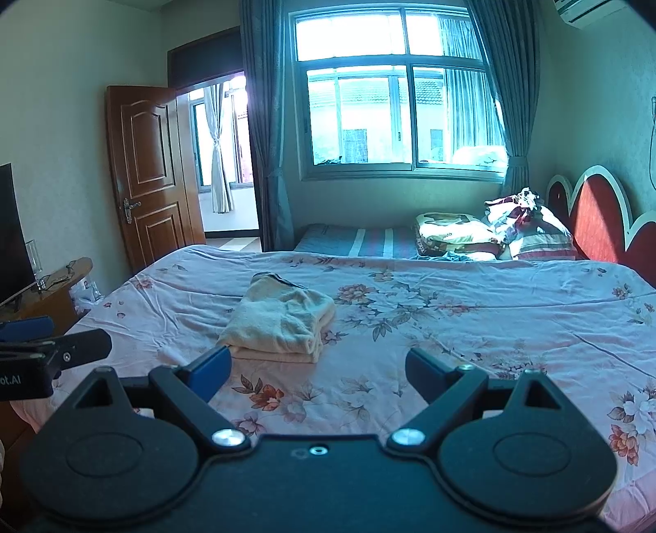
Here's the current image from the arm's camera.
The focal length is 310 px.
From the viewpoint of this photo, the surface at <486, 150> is 201.3 centimetres away.
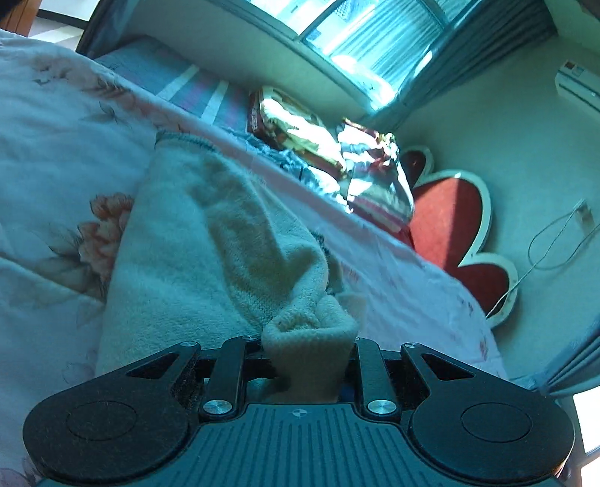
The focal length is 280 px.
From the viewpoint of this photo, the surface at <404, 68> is 155.4 centimetres away.
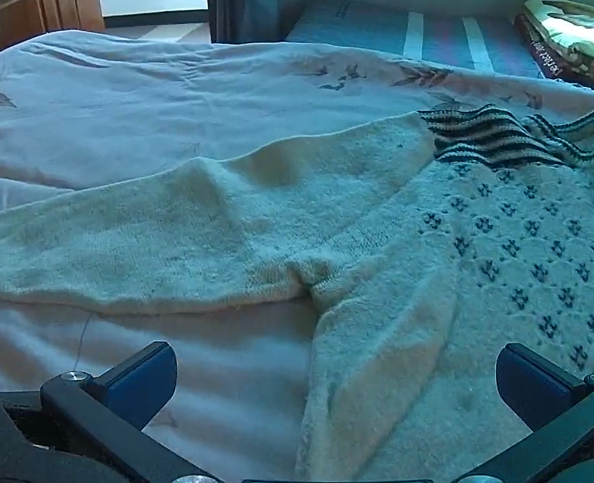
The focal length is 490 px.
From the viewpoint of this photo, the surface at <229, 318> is 24.7 centimetres away.
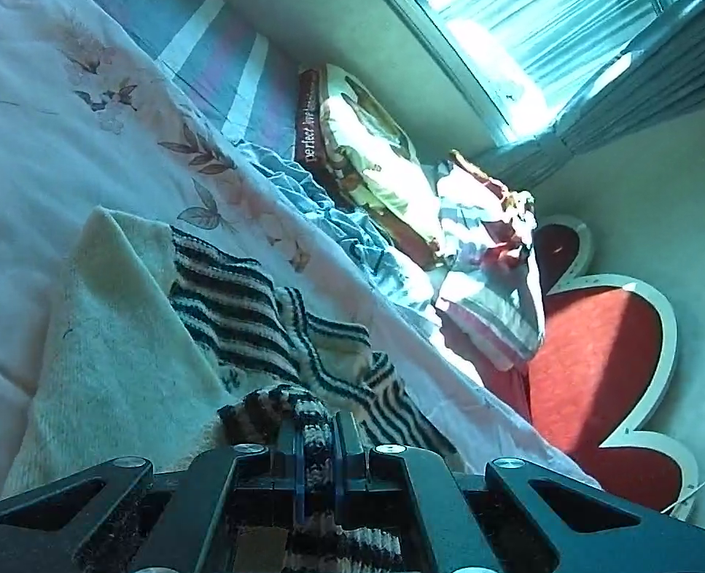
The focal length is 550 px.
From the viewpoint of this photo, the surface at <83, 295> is 23.3 centimetres away.
